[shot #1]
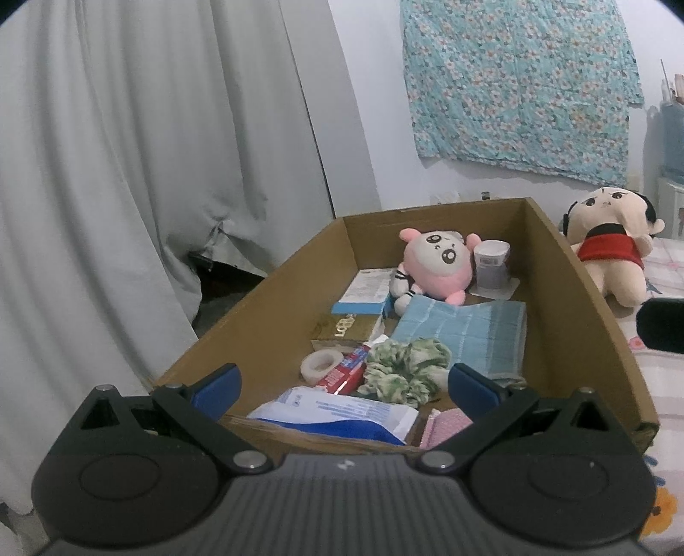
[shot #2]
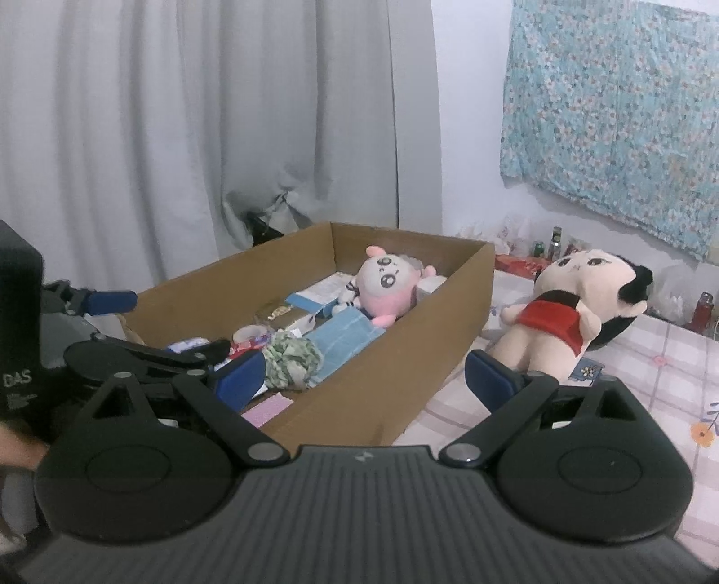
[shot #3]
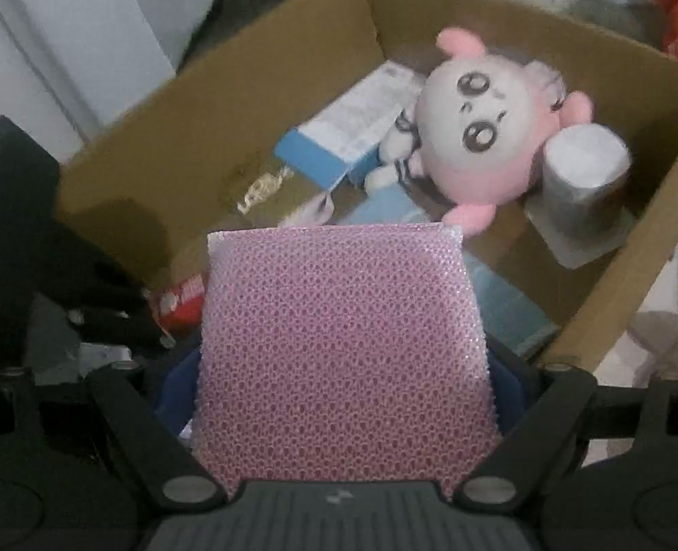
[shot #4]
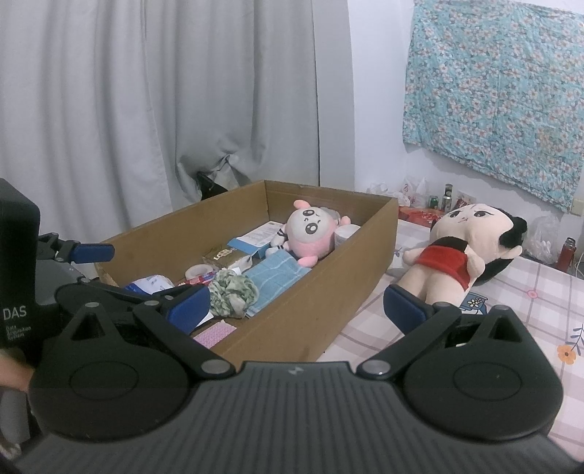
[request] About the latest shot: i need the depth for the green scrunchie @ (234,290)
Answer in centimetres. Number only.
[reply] 31.2
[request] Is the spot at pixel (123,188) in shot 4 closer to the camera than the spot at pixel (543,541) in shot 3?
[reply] no
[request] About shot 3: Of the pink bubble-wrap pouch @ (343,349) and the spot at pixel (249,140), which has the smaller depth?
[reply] pink bubble-wrap pouch @ (343,349)
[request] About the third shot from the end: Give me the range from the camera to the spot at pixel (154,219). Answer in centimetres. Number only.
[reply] 97.1
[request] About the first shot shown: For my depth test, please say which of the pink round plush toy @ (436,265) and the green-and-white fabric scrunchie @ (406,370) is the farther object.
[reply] pink round plush toy
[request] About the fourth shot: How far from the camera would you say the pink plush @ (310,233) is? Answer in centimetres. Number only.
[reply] 41.9
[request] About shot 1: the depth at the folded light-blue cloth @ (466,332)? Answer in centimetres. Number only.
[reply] 33.3
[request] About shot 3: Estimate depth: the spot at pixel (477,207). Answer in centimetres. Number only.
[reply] 32.9
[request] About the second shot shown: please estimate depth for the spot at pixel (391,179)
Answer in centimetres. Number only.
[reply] 158.8
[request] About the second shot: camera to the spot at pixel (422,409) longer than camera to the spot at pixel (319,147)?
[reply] no
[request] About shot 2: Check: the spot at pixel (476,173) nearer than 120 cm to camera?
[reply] no
